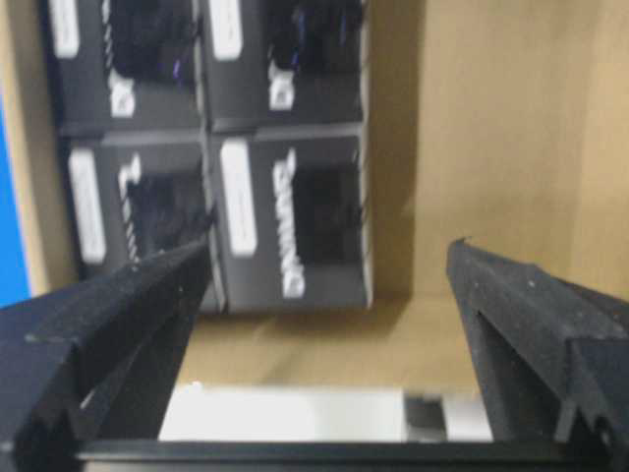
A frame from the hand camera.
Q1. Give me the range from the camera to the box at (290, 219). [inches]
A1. 8.0in

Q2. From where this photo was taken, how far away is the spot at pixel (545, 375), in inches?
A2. 4.0in

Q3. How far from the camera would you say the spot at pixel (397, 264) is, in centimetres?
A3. 25.8cm

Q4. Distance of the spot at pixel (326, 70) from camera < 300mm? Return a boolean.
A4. True

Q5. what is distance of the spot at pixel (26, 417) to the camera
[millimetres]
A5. 78mm

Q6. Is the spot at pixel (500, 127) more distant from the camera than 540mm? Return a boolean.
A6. False

